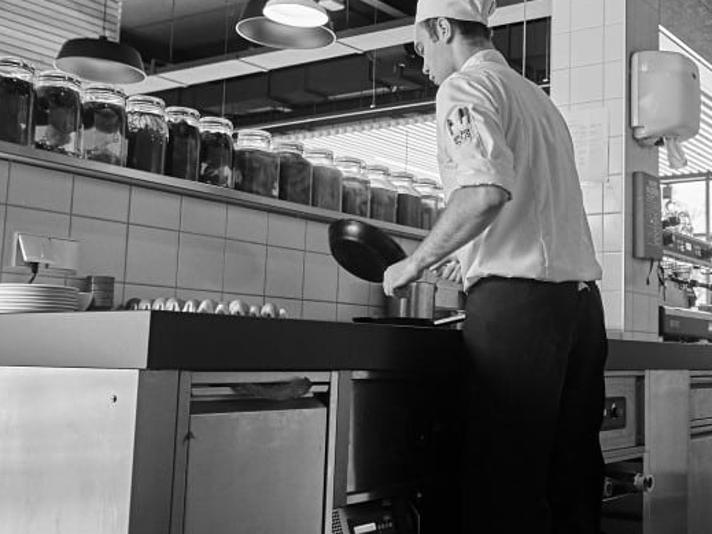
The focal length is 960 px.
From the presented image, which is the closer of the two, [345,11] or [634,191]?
[634,191]

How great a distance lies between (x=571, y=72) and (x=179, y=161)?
6.12 feet

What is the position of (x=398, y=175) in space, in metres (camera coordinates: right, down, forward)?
(0.17, -0.34, 3.59)

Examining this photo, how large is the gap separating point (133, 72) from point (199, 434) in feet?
14.5

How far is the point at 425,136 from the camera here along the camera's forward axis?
9710mm

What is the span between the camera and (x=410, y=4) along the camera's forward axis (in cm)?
668

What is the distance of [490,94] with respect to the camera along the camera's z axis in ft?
6.83

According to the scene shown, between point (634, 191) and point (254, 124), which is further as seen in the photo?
point (254, 124)

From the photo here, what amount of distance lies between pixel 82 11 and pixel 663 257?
471 centimetres

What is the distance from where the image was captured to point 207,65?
8.22 meters

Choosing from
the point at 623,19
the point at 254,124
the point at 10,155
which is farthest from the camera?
the point at 254,124

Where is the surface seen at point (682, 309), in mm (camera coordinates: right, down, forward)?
(1424, 188, 4011)

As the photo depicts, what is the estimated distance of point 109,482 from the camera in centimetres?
154

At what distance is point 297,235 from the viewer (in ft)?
10.2

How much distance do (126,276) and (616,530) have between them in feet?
5.36

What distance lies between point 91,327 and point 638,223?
2.71m

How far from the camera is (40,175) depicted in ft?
8.48

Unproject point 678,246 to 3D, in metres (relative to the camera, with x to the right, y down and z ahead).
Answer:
(1.50, -0.10, 4.29)

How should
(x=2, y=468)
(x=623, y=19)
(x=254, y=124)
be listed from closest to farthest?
(x=2, y=468) < (x=623, y=19) < (x=254, y=124)

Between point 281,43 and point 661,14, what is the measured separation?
204 centimetres

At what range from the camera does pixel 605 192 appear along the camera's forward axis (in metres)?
3.85

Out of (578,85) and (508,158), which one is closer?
(508,158)

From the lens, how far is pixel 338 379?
1874 mm
